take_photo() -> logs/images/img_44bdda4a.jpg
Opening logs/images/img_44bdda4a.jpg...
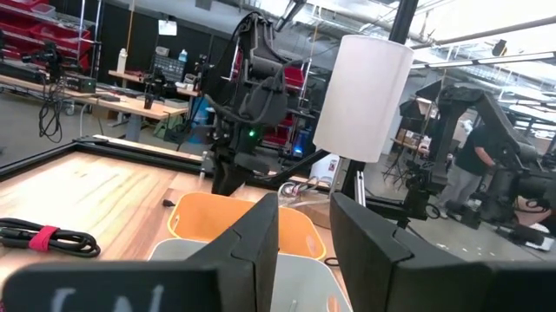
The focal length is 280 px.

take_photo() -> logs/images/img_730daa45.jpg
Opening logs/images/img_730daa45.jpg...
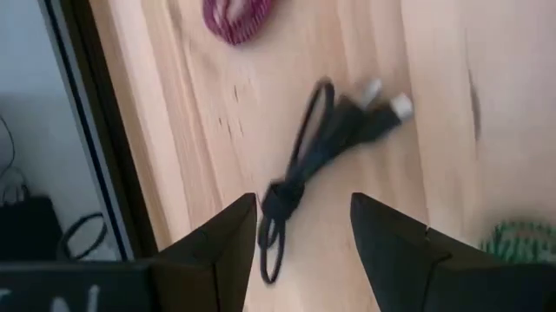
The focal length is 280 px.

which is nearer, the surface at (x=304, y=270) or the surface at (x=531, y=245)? The surface at (x=531, y=245)
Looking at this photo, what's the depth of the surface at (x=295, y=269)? ~16.9 centimeters
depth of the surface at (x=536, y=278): ~3.7 centimeters
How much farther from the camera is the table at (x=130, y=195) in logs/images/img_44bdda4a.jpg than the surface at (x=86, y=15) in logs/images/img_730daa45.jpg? 36.2 centimeters
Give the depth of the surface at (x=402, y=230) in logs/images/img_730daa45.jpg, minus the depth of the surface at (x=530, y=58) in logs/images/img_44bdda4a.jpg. -386.6 centimeters
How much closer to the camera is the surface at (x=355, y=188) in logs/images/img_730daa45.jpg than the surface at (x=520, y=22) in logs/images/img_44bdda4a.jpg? 342.7 centimeters
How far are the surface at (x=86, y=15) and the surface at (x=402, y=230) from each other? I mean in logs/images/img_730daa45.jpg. ~23.4 centimeters
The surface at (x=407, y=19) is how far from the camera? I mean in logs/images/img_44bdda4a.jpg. ~71.6 centimeters
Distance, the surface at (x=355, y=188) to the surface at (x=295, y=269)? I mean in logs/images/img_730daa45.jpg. ~6.4 centimeters
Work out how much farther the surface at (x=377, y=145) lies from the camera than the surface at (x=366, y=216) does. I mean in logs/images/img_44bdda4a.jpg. ~53.0 centimeters
